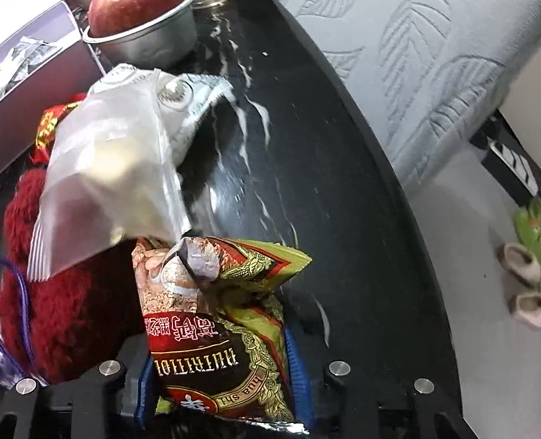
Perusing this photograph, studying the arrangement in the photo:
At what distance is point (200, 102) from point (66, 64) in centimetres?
12.9

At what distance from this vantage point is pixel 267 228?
0.493ft

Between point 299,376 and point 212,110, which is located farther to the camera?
point 212,110

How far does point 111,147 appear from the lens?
91mm

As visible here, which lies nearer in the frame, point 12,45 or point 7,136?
point 7,136

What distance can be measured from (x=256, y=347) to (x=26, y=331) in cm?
8.7

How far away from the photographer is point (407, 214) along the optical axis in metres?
0.153

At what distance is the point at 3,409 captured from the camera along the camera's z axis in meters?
0.039

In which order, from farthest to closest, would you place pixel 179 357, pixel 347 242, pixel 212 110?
pixel 212 110
pixel 347 242
pixel 179 357

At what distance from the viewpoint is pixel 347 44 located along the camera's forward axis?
303 mm

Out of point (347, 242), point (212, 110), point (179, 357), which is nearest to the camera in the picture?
point (179, 357)

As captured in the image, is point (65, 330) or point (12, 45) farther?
point (12, 45)

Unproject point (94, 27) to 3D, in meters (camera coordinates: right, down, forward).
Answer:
(-0.122, -0.147, 0.153)

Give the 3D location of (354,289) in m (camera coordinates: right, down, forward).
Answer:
(0.042, 0.033, 0.136)

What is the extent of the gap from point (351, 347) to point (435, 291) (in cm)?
5.6

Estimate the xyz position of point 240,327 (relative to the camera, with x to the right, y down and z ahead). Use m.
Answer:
(-0.009, 0.034, 0.087)

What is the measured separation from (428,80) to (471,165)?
1073 mm

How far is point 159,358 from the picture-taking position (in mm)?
74

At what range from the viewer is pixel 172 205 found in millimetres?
97

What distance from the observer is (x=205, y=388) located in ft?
0.241

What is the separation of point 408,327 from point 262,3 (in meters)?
0.323

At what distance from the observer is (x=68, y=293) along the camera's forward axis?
0.084m

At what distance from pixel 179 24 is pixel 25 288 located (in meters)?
0.197
